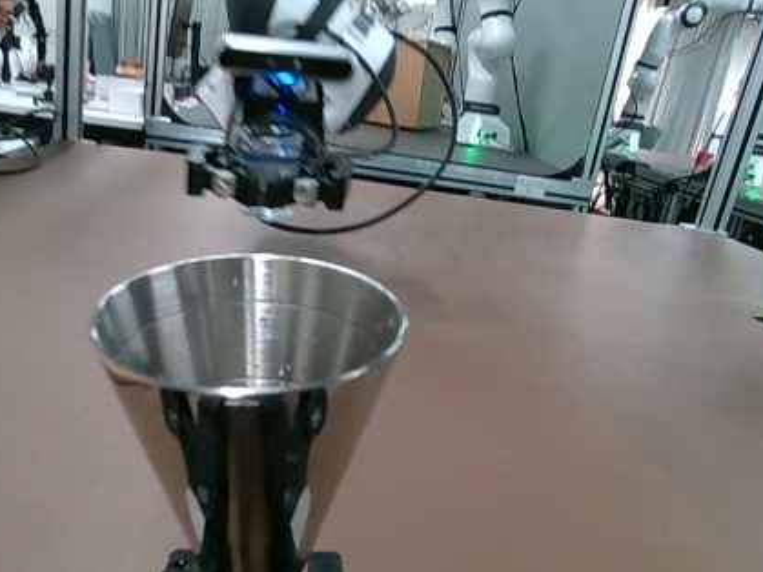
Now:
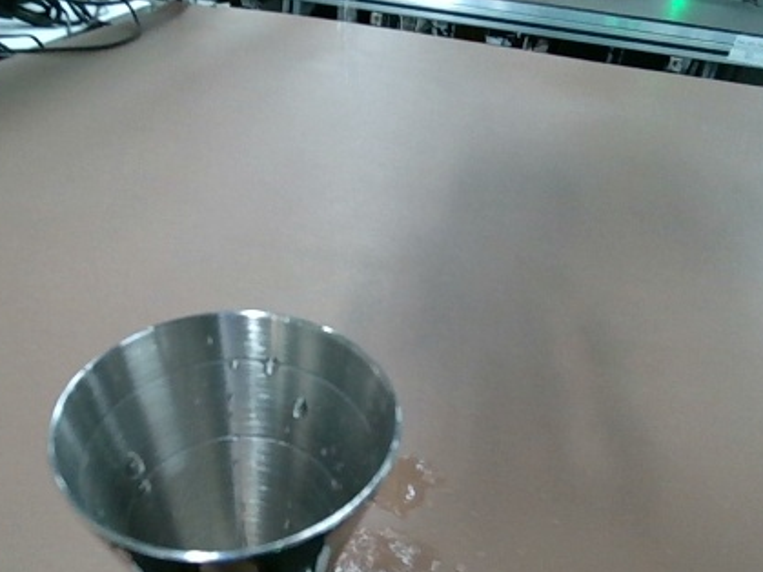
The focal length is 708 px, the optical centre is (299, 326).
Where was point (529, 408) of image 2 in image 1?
[420, 382]
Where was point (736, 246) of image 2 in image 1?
[537, 297]
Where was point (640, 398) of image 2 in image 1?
[490, 374]
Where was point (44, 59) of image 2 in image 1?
out of view
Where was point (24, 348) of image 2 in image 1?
[49, 359]
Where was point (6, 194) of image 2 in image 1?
out of view
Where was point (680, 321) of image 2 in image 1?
[508, 336]
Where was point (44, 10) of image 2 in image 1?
out of view
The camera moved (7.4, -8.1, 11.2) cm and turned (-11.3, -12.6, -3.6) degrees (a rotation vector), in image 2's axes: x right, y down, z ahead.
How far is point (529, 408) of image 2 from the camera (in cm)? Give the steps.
Same point in image 1: (420, 382)
Lens distortion: small
Without the rotation = (420, 382) rotated by (11.3, 12.6, 3.6) degrees = (591, 254)
Parallax in y = 254 - 408 = -154 px
Pixels from centre = 254 - 326 = -72 px
Depth = (focal length * move down - pixels from centre * move ahead) / parallax = (708 * (-8.1) - (-72) * 11.2) / (-154) = (-5734.8 - (-806.4)) / (-154) = -4928.4 / (-154) = 32.0 cm
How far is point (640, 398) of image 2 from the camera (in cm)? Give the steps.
Same point in image 1: (490, 374)
Lens distortion: small
Without the rotation = (490, 374) rotated by (11.3, 12.6, 3.6) degrees = (673, 250)
Parallax in y = 250 - 398 = -148 px
Pixels from centre = 250 - 326 = -76 px
Depth = (focal length * move down - pixels from centre * move ahead) / parallax = (708 * (-8.1) - (-76) * 11.2) / (-148) = (-5734.8 - (-851.2)) / (-148) = -4883.6 / (-148) = 33.0 cm
